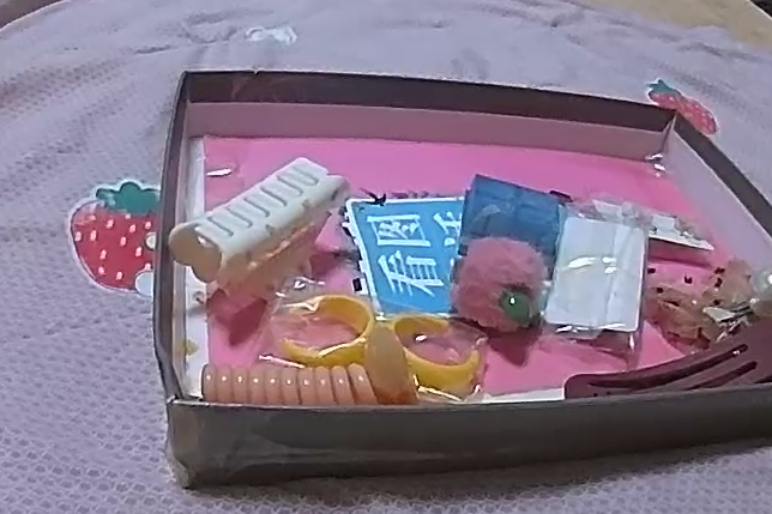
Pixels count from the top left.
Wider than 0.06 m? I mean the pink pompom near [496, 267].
No.
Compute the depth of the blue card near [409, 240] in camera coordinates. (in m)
About 0.330 m.
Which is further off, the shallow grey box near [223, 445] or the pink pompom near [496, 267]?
The pink pompom.
